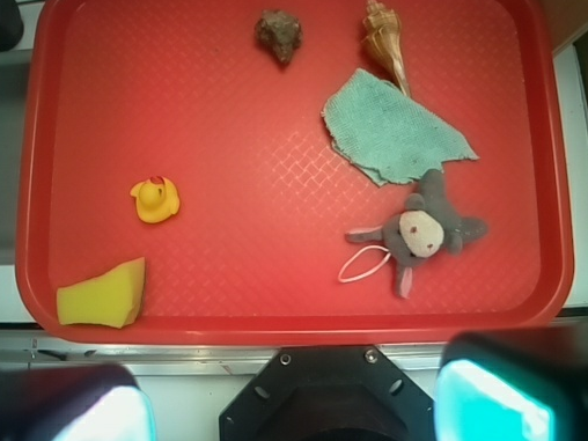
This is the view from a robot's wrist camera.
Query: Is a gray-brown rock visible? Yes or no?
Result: yes
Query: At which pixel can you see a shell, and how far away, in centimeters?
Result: (384, 34), 28.2 cm
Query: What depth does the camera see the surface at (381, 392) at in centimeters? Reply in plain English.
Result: It's roughly 25.8 cm from the lens.
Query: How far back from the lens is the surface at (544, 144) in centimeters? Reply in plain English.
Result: 29.1 cm.
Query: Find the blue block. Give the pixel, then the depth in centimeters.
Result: I can't spot any blue block.
